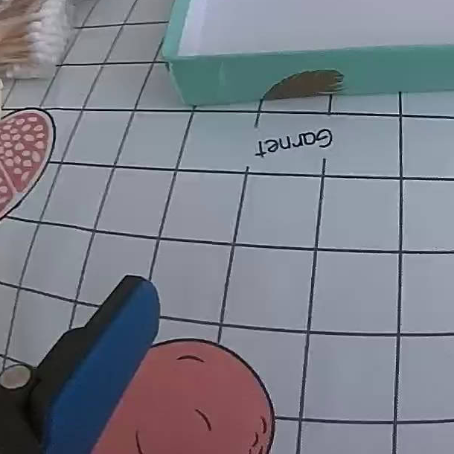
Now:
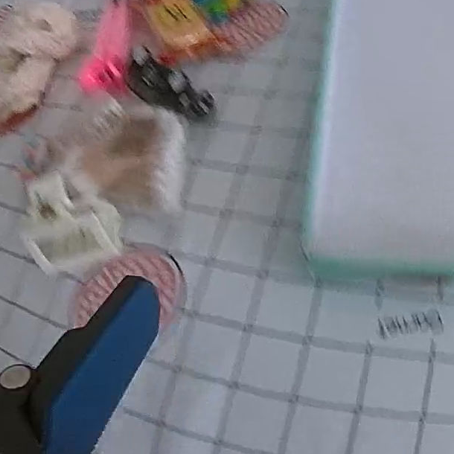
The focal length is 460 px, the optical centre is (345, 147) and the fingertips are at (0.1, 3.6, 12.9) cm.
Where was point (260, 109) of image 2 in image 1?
out of view
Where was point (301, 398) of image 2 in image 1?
[166, 238]
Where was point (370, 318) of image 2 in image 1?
[248, 142]
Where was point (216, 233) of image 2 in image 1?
[91, 83]
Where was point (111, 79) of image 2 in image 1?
out of view
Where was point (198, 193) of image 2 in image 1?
[78, 53]
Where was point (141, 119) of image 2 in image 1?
out of view
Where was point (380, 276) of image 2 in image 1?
[262, 96]
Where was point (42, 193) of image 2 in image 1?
out of view
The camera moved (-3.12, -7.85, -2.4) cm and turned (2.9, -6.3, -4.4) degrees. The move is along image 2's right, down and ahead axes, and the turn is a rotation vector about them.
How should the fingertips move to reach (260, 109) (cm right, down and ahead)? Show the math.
Match in image 1: out of view, so can't triangulate
Depth by eye ~ 29.8 cm
Right of the camera = (x - centre x) * depth / focal length = (260 - 345) * 29.8 / 460 = -5.5 cm
Down from the camera = (y - centre y) * depth / focal length = (109 - 147) * 29.8 / 460 = -2.5 cm
Offset = (right, down, depth) - fingertips = (-5.5, -2.5, 29.8) - (0.1, 3.6, 12.9) = (-5.6, -6.1, 16.9) cm
Between the fingers? no
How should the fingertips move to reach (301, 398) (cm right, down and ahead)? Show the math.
Match in image 1: (166, 238)
Lens distortion: too large to triangulate
Depth by eye ~ 19.0 cm
Right of the camera ~ -2.1 cm
Down from the camera ~ 11.7 cm
Offset = (right, down, depth) - fingertips = (-2.1, 11.7, 19.0) - (0.1, 3.6, 12.9) = (-2.2, 8.1, 6.1) cm
Between the fingers? no
